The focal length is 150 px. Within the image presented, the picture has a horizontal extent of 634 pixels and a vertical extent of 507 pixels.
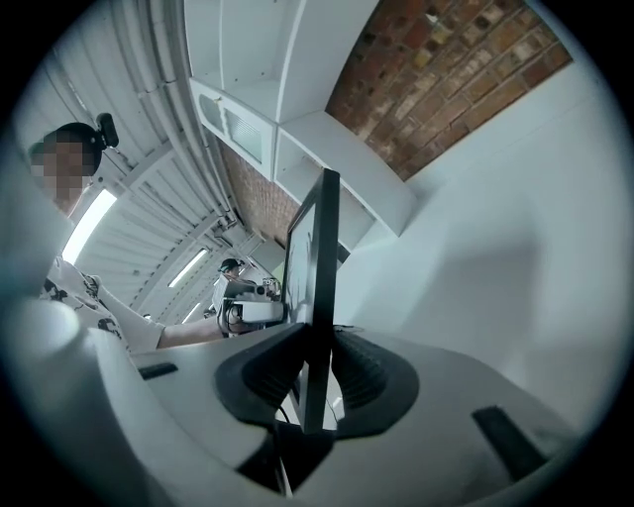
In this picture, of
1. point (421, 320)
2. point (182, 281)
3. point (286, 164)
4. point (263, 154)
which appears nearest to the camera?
point (421, 320)

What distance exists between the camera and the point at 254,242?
3.37 m

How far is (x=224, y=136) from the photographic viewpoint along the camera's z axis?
0.57 m

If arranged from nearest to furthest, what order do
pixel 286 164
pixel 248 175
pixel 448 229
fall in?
pixel 448 229, pixel 286 164, pixel 248 175

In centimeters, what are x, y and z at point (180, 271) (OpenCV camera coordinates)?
(-297.1, 48.5, 257.0)

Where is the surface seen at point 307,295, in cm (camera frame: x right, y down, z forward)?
(-0.8, 3.7, 11.6)

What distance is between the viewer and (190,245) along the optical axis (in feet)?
8.51

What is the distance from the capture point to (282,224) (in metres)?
1.97

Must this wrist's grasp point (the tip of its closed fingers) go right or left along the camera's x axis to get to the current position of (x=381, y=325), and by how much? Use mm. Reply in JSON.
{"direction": "right", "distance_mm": 122}

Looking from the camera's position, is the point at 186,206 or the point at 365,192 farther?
the point at 186,206

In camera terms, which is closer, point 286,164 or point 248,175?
point 286,164

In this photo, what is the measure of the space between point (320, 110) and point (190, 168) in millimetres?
1827

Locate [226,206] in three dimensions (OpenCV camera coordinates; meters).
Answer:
(-1.712, -0.816, 2.510)

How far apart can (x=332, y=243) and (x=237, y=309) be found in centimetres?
21.1

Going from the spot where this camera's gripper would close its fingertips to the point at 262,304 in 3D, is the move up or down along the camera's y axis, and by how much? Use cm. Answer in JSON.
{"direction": "down", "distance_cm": 2.3}

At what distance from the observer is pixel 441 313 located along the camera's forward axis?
15.7cm

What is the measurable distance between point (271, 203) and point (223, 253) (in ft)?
10.89

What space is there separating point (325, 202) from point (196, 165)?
2.25 metres

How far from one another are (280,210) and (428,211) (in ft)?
5.03

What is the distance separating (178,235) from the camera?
7.680 feet

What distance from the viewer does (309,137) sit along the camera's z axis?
15.69 inches

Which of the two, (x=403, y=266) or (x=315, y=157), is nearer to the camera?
(x=403, y=266)

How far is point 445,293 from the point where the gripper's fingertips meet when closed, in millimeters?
201

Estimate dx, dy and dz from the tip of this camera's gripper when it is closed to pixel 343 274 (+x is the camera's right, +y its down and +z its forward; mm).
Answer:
(110, 46, 469)

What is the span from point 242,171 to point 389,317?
76.62 inches

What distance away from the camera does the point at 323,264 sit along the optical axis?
4.24 inches

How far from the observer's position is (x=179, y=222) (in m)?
2.14
